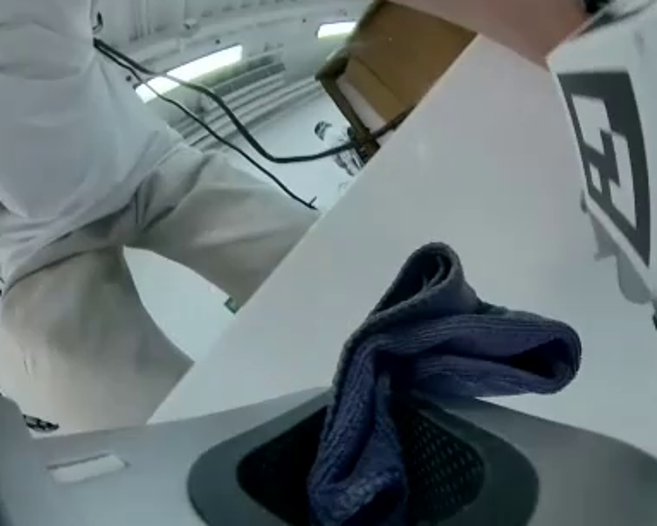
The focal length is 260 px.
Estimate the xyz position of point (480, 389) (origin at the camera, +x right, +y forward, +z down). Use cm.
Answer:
(5.4, 7.9, 4.7)

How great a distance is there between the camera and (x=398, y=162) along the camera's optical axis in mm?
212

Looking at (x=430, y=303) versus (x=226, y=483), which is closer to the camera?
(x=226, y=483)

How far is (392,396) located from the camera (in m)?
0.09

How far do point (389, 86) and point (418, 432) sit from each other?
38.2 centimetres

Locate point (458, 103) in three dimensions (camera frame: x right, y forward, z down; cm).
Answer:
(10.9, 18.7, -14.1)

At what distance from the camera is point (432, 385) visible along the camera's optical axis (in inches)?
3.35

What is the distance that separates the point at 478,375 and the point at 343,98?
0.43 metres

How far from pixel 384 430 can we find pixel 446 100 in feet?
0.80

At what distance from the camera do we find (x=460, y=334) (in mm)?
79

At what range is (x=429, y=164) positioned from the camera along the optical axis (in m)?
0.20

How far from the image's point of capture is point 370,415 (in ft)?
0.26

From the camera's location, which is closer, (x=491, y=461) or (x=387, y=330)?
(x=491, y=461)

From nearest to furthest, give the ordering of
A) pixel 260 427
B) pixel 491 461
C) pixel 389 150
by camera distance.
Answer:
pixel 491 461 < pixel 260 427 < pixel 389 150

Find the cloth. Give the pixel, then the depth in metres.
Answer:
(415,384), 0.087 metres

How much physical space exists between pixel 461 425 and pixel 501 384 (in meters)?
0.03

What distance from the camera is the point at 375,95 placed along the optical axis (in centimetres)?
33.3

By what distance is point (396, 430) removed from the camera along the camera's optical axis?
0.258 feet
